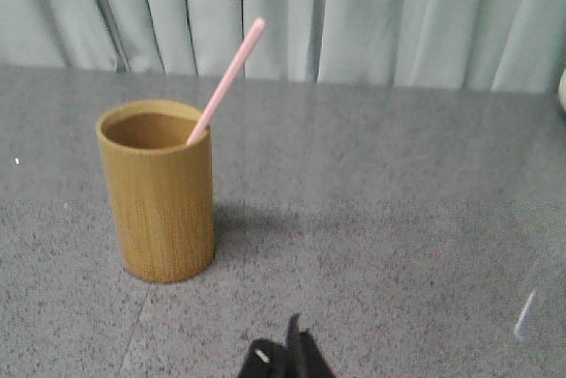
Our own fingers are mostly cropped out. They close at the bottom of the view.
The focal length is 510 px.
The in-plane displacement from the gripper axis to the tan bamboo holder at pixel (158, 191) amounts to 8.8 centimetres left and 2.7 centimetres down.
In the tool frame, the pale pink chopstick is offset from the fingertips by 3.6 centimetres left, 5.0 centimetres up and 25.6 centimetres forward.
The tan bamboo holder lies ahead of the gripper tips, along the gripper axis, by 25.5 centimetres.
